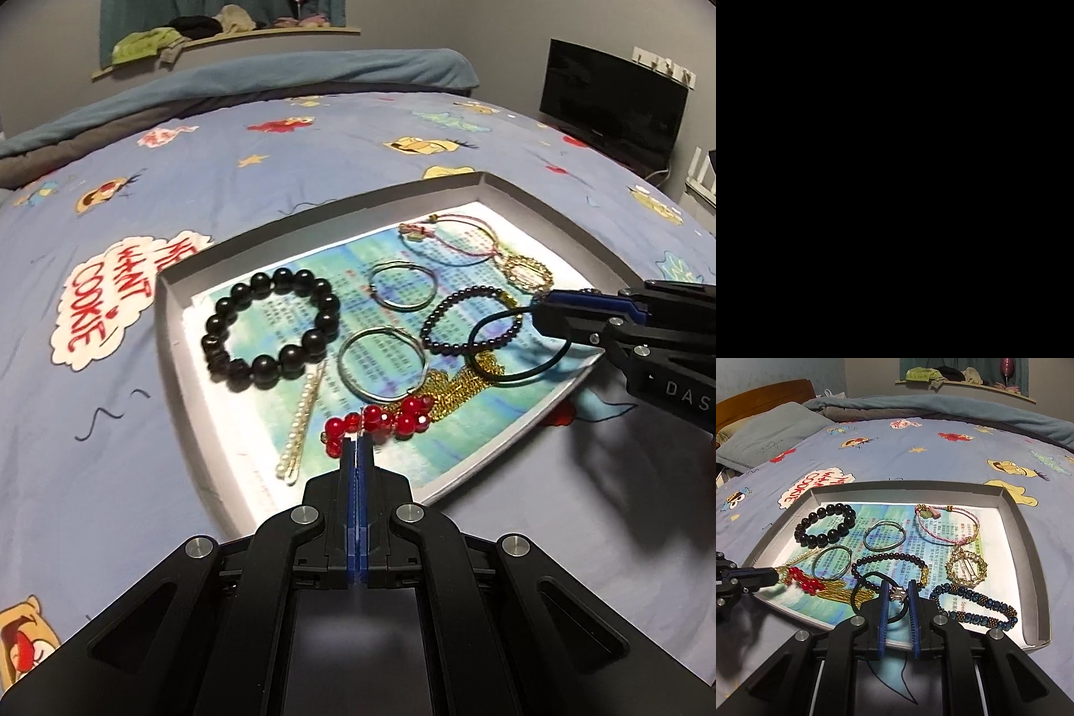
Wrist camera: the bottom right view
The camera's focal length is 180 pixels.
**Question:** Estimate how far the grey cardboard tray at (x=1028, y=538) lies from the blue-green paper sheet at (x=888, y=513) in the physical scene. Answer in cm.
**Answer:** Roughly 16.9 centimeters.

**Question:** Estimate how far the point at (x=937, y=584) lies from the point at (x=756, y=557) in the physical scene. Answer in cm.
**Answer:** Roughly 21.2 centimeters.

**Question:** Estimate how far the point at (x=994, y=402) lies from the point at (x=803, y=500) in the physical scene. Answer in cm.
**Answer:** Roughly 110.6 centimeters.

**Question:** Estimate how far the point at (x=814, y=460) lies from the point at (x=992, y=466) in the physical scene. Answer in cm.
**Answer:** Roughly 47.3 centimeters.

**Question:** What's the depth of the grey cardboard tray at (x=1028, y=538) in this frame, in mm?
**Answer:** Roughly 134 millimeters.

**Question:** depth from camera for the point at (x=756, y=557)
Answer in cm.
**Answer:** Roughly 17.4 centimeters.

